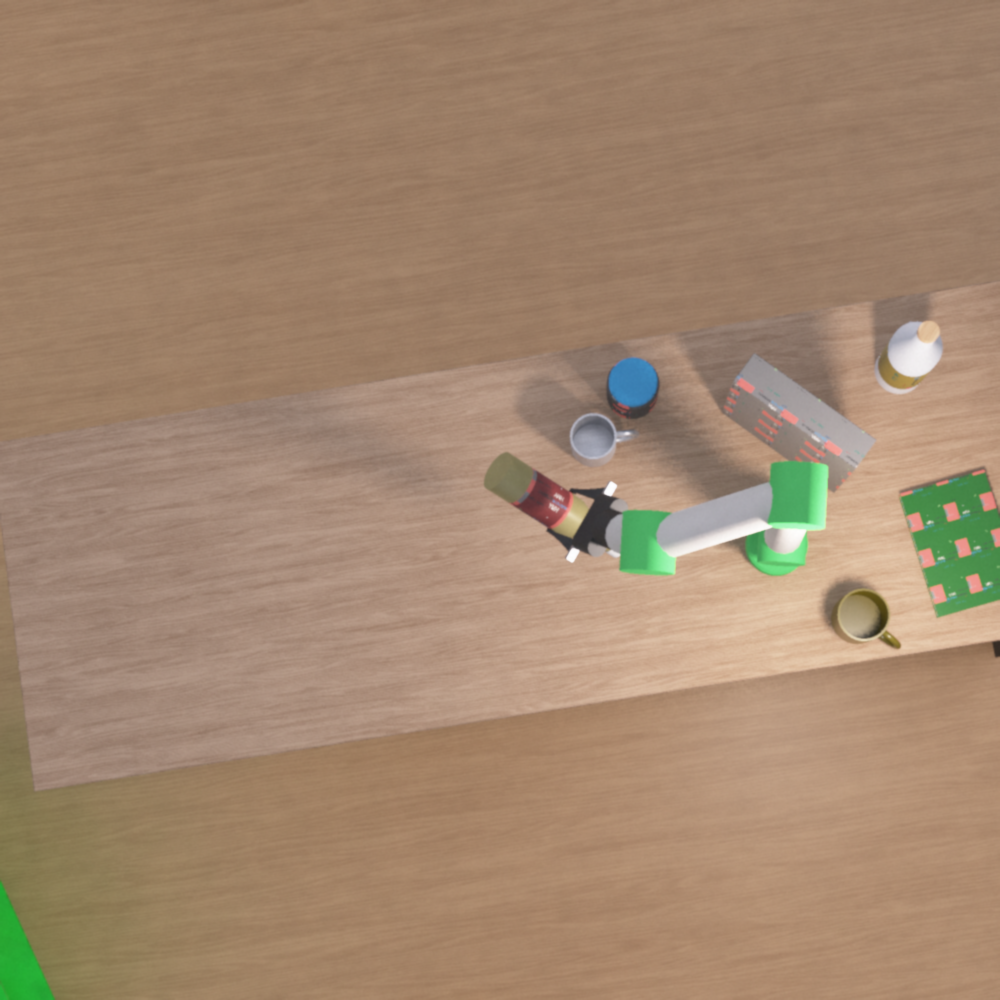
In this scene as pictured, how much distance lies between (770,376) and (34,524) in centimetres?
118.8

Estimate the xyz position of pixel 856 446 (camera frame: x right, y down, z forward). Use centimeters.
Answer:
(51.0, -7.6, 298.6)

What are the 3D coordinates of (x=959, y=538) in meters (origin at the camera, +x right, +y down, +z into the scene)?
(0.709, 0.059, 3.224)

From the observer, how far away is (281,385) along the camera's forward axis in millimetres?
4214

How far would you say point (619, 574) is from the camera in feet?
10.687

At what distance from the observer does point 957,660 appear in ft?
13.396

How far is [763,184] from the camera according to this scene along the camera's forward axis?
421.8 centimetres

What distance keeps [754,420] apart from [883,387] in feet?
0.813

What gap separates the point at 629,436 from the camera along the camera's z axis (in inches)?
127.97

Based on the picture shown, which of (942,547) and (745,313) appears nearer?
(942,547)

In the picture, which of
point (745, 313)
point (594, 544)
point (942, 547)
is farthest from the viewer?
point (745, 313)

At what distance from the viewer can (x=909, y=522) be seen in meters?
3.230

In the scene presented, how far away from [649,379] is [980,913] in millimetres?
1470

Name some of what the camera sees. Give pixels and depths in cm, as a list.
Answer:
- mug (863, 618): 322.7 cm
- bottle (909, 356): 306.1 cm

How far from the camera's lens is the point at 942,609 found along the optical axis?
3.211m

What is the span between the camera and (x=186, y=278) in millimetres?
4250

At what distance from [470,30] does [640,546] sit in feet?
6.250

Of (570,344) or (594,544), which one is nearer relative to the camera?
(594,544)
